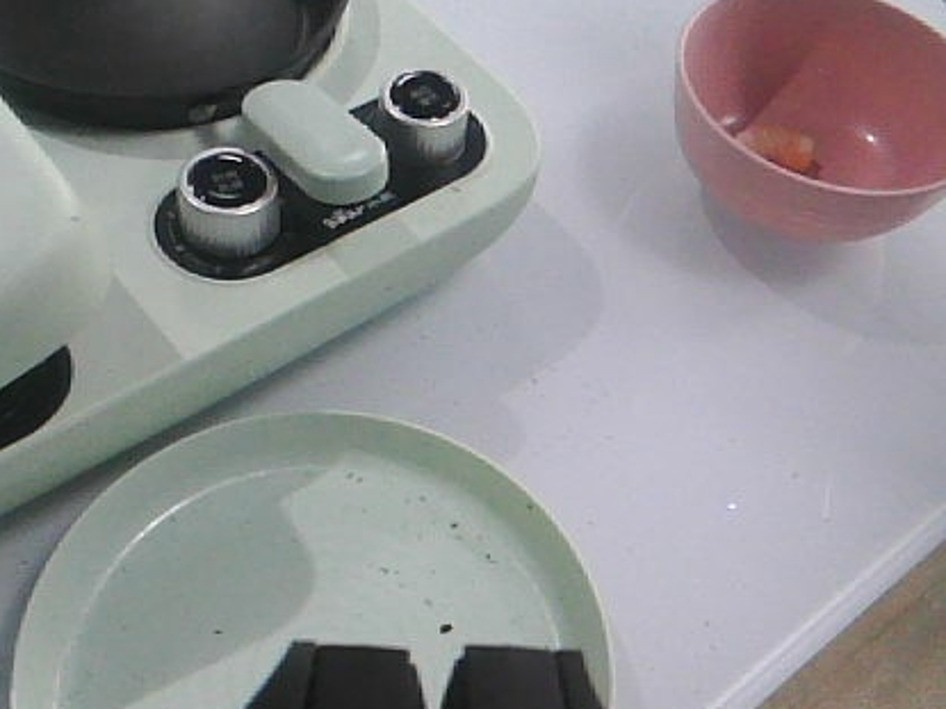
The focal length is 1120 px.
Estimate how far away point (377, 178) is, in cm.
36.1
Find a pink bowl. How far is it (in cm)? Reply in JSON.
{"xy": [828, 67], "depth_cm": 51.9}
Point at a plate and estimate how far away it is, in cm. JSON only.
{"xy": [356, 530], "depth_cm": 39.6}
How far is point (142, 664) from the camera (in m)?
0.36
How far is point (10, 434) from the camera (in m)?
0.34
